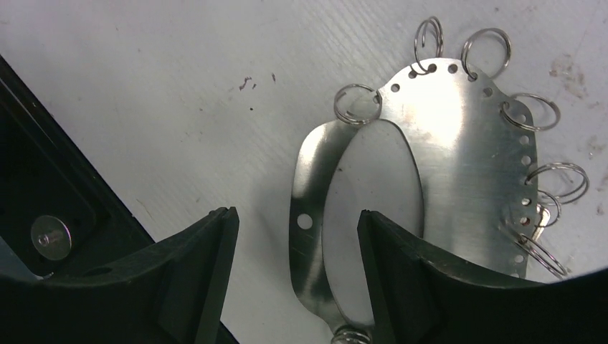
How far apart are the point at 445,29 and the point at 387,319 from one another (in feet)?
0.426

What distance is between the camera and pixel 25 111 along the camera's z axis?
0.189 m

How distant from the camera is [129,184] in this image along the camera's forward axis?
19.0cm

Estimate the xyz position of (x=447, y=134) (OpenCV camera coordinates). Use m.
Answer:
(0.071, -0.018, 0.152)

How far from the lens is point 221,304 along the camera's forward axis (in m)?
0.126

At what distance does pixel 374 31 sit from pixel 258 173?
0.094m

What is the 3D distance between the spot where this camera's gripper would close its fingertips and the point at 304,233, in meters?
0.030

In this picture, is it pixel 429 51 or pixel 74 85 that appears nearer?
pixel 429 51

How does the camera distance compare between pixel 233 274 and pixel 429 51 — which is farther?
pixel 233 274

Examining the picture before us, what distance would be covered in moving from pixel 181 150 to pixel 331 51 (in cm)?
10.0

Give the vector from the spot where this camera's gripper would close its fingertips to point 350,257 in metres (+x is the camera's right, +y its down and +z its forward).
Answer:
(0.030, 0.029, 0.023)

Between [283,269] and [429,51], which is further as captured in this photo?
[283,269]

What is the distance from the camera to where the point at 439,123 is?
0.152 metres

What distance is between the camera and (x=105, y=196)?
0.192 m

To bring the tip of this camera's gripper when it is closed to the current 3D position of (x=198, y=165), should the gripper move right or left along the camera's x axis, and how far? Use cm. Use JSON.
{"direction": "left", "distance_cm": 5.7}

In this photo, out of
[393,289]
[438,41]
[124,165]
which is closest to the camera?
[393,289]

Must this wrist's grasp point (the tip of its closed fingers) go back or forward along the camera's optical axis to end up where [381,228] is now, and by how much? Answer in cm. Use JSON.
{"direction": "back", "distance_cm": 4.2}

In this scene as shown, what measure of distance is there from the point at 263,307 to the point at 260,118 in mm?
113

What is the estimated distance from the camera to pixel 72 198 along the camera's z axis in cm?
19.0

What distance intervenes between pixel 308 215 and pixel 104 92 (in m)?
0.141

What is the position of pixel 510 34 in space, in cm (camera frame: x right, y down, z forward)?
(9.5, -6.3, 14.1)

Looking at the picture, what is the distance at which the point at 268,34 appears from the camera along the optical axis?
160 mm

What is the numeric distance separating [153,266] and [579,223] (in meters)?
0.185

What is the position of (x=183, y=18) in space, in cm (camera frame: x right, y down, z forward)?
(-6.4, -8.2, 16.7)

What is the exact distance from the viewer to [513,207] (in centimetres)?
15.2

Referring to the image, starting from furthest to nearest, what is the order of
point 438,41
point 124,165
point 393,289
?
1. point 124,165
2. point 438,41
3. point 393,289

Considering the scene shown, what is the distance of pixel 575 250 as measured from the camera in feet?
0.494
